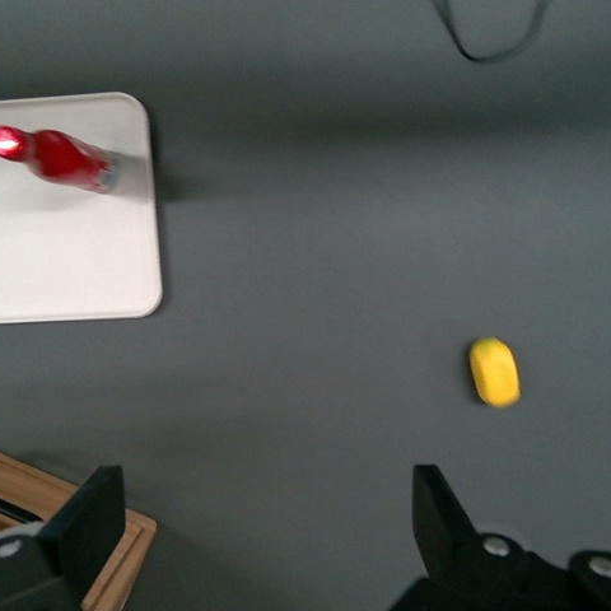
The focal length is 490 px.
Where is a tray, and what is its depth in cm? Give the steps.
Position in the image: (8, 255)
Edges: (12, 101), (22, 322)
Apparent size = √((22 − 12)² + (322 − 101)²) = 221 px
Physical size ≈ 26.9 cm
Distance = focal length × physical size ÷ apparent size = 490 × 26.9 ÷ 221 = 59.6 cm
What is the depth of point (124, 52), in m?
0.573
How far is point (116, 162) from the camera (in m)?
0.587
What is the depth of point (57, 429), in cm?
63.3
